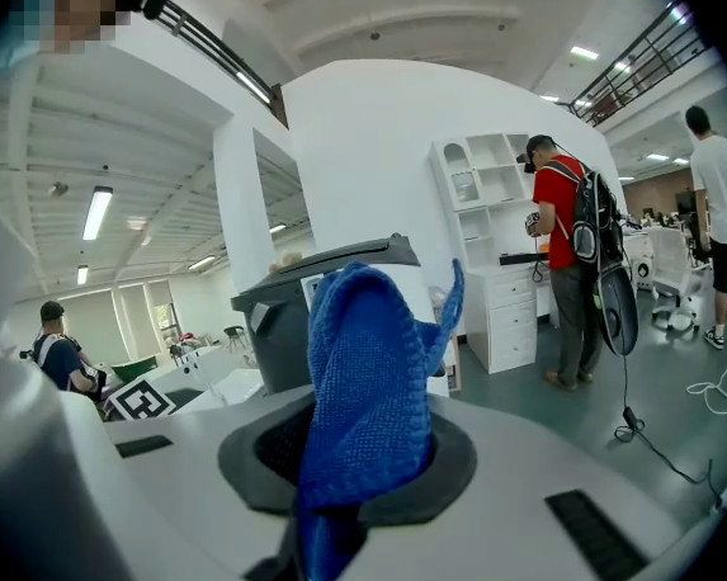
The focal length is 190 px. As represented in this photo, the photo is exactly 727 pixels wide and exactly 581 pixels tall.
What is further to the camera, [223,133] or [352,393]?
[223,133]

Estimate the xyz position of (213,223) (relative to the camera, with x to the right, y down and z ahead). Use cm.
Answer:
(-287.8, -129.8, 298.9)

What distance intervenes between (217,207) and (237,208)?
7.617 ft

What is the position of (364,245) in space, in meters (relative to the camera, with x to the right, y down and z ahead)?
(0.004, -0.136, 0.571)

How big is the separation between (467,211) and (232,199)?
1.773 metres

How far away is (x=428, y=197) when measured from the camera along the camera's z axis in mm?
1695

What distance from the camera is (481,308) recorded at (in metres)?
1.312

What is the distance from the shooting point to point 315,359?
8.6 cm

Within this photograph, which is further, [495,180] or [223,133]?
[495,180]

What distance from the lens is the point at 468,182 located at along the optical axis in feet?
4.607

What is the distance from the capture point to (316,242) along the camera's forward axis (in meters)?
1.988

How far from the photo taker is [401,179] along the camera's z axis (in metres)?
1.703

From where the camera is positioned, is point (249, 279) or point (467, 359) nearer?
point (249, 279)

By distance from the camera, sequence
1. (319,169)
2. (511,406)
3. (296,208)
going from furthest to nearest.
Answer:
1. (296,208)
2. (319,169)
3. (511,406)

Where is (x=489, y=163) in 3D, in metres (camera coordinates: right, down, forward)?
(1.225, -1.220, 1.476)

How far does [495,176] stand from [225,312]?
6508 mm

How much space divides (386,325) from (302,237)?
15.421 feet

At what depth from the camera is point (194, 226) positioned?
275.0cm

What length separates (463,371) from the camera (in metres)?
1.427

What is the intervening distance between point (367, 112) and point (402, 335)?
246.1cm

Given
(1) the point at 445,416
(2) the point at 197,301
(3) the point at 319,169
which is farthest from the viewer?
(2) the point at 197,301

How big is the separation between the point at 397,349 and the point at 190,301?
6.430 metres

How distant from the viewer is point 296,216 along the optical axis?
3.976 meters
